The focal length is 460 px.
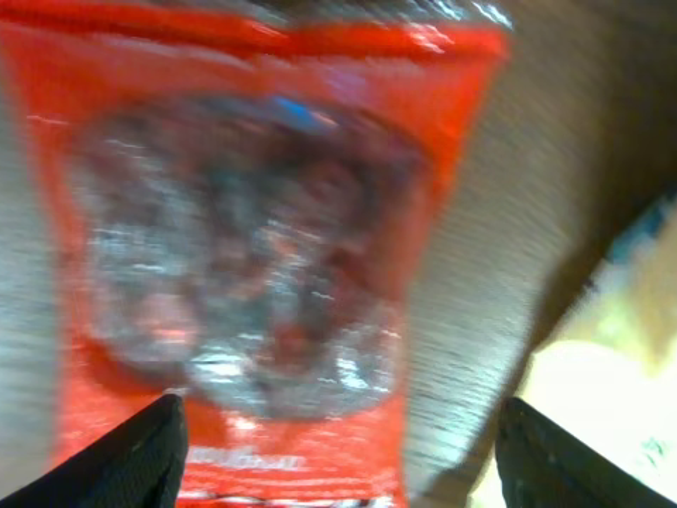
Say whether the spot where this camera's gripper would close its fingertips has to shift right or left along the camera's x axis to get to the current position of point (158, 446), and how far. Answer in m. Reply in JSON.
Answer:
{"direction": "left", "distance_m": 0.032}

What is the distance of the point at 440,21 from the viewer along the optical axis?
119 mm

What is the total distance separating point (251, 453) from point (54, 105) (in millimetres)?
123

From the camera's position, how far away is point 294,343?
0.466ft

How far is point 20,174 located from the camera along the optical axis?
13.1 cm

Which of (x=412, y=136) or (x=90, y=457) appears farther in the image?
(x=412, y=136)

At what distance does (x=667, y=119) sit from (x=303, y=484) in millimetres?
160

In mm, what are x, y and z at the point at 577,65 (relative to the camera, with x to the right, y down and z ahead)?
(65, -51, 122)

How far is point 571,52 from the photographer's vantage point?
0.12 metres

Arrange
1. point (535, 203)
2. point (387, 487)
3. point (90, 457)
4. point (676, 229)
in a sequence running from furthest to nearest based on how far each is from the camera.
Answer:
point (387, 487) > point (535, 203) > point (676, 229) > point (90, 457)

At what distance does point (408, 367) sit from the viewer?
14.9 centimetres

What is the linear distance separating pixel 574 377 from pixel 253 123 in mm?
119

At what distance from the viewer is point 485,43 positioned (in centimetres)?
12.0

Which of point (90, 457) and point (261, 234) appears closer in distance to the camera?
point (90, 457)

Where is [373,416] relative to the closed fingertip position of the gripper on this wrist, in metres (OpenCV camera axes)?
(0.012, 0.020, 0.058)

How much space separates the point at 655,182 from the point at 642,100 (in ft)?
0.08

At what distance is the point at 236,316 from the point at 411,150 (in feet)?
0.23

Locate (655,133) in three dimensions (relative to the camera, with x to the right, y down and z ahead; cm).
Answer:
(8.9, -3.4, 12.7)

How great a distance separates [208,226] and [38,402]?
0.09m

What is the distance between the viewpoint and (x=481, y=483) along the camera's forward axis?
16.1 centimetres

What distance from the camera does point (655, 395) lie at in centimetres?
12.8

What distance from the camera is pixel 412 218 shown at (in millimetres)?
133

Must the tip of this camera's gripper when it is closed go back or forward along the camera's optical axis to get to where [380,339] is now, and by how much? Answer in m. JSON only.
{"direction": "forward", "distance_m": 0.051}

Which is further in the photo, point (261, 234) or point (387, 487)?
point (387, 487)

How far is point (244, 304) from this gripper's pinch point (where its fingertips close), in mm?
54

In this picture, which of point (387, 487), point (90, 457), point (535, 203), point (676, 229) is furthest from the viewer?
point (387, 487)

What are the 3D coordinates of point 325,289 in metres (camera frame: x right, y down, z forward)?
(-0.004, 0.011, 0.137)
